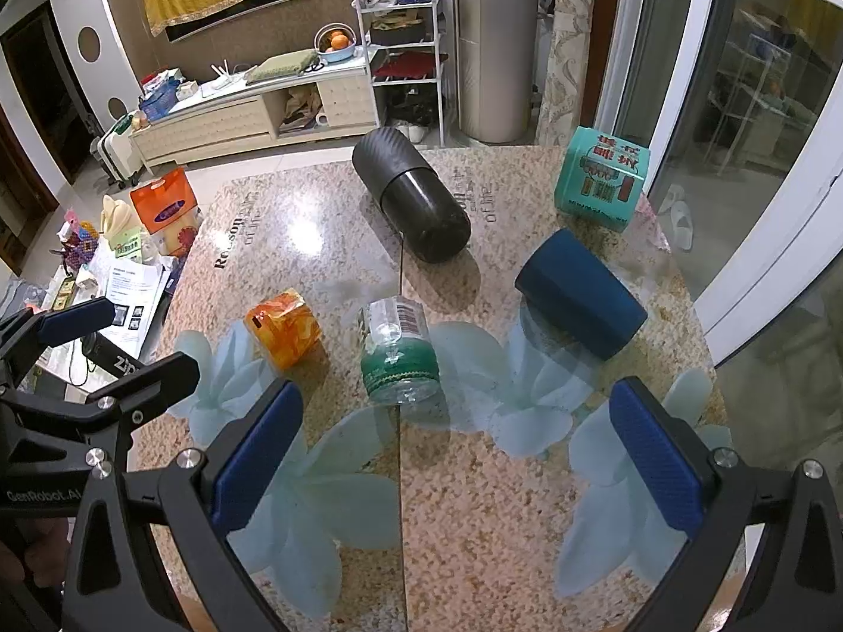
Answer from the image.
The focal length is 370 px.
Q: Which is more close to camera, the large black cylinder or the orange packet?
A: orange packet
Q: With the gripper opened to 5 centimetres, will the large black cylinder fit between the fingers? True or false?
A: False
